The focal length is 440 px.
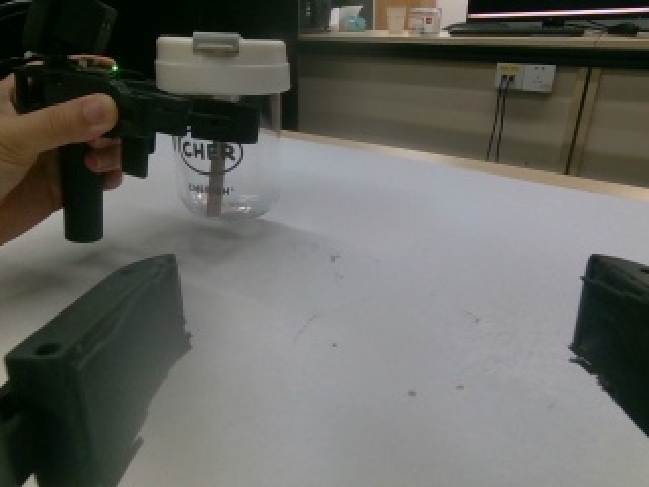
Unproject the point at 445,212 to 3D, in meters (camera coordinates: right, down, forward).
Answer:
(0.099, -0.026, 0.359)

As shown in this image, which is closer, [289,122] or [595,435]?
[595,435]

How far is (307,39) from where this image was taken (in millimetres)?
1639

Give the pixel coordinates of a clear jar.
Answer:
(220, 177)

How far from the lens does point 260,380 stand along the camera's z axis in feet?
0.654

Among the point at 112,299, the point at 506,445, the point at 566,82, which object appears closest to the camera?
the point at 112,299

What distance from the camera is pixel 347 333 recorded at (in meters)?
0.227

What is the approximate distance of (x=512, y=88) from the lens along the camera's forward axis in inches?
53.79

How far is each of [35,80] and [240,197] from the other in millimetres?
126

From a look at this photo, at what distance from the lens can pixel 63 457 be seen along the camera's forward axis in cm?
6.3

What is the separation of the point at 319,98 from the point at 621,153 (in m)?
1.053

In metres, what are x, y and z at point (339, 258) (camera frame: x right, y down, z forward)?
(0.010, 0.010, 0.296)

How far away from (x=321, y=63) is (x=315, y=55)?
0.126 ft

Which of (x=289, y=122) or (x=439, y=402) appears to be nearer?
(x=439, y=402)

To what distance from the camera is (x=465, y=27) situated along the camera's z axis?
153.7 cm

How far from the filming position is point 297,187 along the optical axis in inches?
16.43

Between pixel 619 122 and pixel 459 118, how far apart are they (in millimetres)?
474

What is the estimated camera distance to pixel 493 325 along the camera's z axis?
229mm
